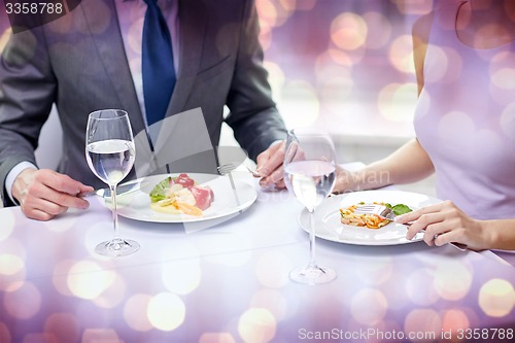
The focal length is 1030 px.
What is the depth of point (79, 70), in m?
2.11
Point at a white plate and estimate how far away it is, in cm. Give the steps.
Position in the image: (214, 211)
Opposite edges: (118, 206), (256, 194)
Size in pixels = √((256 − 118)² + (206 − 194)²) = 139 px
Physical size ≈ 23.2 cm
Distance from the camera = focal length × physical size / size in pixels = 1030 × 23.2 / 139 = 171.9 cm
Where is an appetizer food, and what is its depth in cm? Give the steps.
Position in the image: (370, 217)
Opposite edges: (341, 218), (410, 211)
Size in pixels = √((410 − 341)² + (218 − 211)²) = 69 px
Physical size ≈ 10.8 cm
Distance from the camera = focal length × physical size / size in pixels = 1030 × 10.8 / 69 = 161.2 cm
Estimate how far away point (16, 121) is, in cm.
208.6
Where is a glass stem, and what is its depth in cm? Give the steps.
Position in the image: (312, 238)
Opposite edges: (311, 209), (312, 267)
Size in pixels = √((312 − 311)² + (267 − 209)²) = 58 px
Physical size ≈ 8.3 cm
Distance from the camera = focal length × physical size / size in pixels = 1030 × 8.3 / 58 = 147.4 cm
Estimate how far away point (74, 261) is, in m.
1.53
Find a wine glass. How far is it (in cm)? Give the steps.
Position in the image: (310, 187)
Opposite edges: (308, 128), (312, 282)
Size in pixels = √((312 − 308)² + (282 − 128)²) = 154 px
Physical size ≈ 21.7 cm
Distance from the camera = focal length × physical size / size in pixels = 1030 × 21.7 / 154 = 145.1 cm
